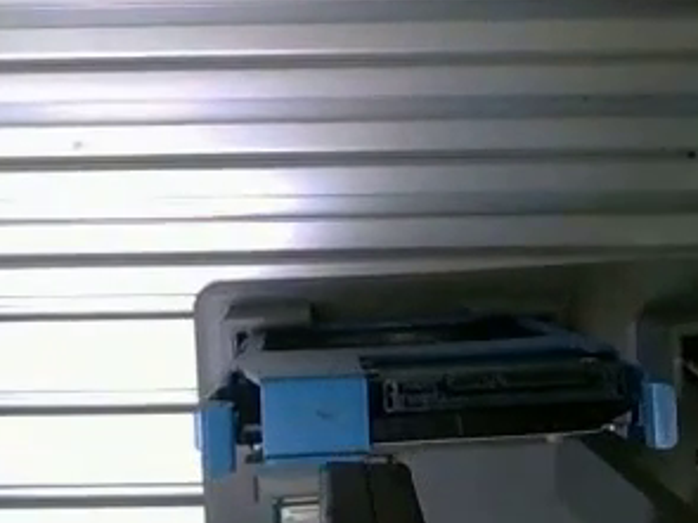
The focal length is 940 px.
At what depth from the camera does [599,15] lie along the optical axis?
1.259 ft

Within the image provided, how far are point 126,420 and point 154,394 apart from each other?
0.016 meters

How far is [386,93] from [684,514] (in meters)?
0.196

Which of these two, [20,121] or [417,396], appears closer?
[417,396]

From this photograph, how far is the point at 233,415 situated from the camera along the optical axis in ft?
0.740

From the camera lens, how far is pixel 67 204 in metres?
0.378

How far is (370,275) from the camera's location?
386mm

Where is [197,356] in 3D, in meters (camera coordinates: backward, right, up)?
(-0.379, -0.062, -0.038)

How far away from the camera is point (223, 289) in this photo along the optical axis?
0.381 meters

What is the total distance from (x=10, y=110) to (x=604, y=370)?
26.0cm

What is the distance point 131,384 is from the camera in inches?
15.12

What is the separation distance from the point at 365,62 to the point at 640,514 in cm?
20.0

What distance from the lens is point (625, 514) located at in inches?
11.77

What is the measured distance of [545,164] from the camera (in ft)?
1.270

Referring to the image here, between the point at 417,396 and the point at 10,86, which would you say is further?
the point at 10,86

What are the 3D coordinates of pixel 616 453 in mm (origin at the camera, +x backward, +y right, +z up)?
(-339, 95, -68)

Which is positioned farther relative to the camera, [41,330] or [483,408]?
[41,330]

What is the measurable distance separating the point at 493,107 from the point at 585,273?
0.254 feet

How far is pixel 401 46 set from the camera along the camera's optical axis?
38.0 cm

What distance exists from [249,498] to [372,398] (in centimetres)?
16.1

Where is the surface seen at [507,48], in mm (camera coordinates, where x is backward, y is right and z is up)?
(-383, 64, 87)
